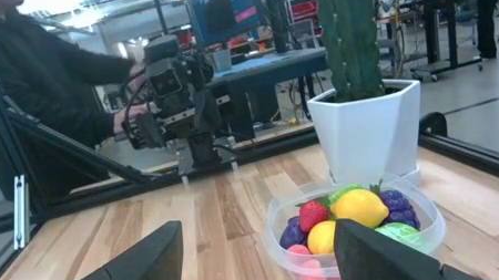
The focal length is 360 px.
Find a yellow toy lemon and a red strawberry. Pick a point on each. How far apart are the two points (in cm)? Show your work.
Yellow toy lemon: pixel (360, 207), depth ≈ 35.6 cm
Red strawberry: pixel (314, 211), depth ≈ 39.2 cm
Gap in the image plane ≈ 3.8 cm
Depth gap = 39.2 - 35.6 = 3.6 cm
Total distance = √(gap in the image plane² + depth gap²) = √(3.8² + 3.6²) = 5.2 cm
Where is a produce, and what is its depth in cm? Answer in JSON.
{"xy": [403, 214], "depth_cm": 36.4}
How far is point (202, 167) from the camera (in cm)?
75.2
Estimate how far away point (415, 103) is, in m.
0.456
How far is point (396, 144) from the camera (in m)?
0.456
